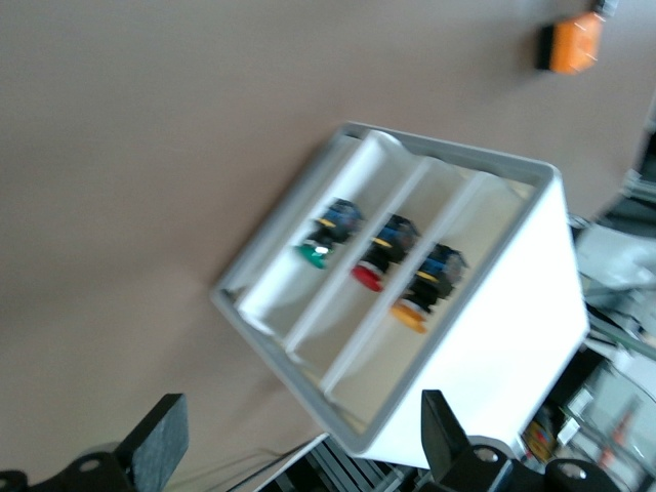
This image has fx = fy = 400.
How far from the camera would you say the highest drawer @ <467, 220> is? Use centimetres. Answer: 37.6 cm
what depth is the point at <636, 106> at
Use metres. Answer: 1.065 m
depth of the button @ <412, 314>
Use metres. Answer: 0.352 m
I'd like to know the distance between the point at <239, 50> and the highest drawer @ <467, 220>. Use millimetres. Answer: 290 mm
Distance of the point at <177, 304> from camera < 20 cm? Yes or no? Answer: No
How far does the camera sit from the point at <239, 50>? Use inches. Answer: 16.1 in
